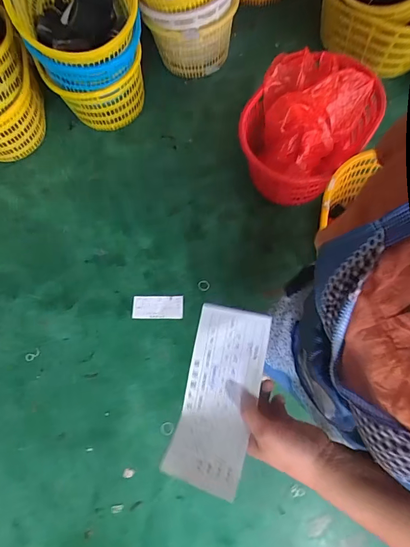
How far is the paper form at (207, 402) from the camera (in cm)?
43.0
